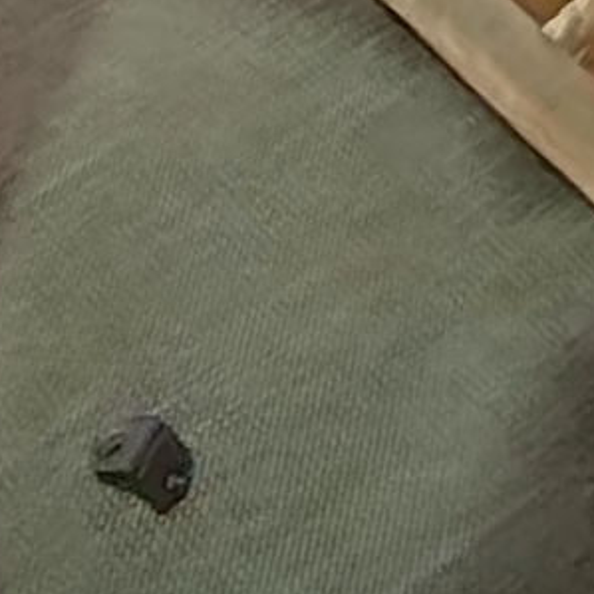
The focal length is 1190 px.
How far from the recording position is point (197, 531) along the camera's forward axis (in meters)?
0.307

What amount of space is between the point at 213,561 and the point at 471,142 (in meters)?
0.141

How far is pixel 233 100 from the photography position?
350 mm

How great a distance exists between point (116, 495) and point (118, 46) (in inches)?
5.33

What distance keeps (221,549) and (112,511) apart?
0.098 feet

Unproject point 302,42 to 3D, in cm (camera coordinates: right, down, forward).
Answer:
(0.2, -7.6, 35.9)

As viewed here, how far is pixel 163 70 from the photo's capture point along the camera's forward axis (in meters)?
0.353

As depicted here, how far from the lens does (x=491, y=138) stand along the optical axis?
0.353m

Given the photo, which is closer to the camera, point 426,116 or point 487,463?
point 487,463

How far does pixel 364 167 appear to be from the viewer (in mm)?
344

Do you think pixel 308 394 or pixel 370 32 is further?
pixel 370 32

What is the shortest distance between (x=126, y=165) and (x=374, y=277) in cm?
7.8

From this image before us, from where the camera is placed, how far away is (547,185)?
1.146 feet

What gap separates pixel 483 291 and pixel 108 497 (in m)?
0.118

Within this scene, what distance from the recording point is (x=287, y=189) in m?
0.341

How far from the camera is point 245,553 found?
0.307 metres

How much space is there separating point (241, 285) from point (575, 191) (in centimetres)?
10.1

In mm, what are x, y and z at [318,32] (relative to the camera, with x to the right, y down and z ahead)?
(6, -79, 361)

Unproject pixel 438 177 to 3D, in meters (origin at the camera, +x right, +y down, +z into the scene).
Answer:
(0.040, -0.034, 0.345)

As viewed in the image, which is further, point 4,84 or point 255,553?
point 4,84

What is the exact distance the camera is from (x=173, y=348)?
323 mm
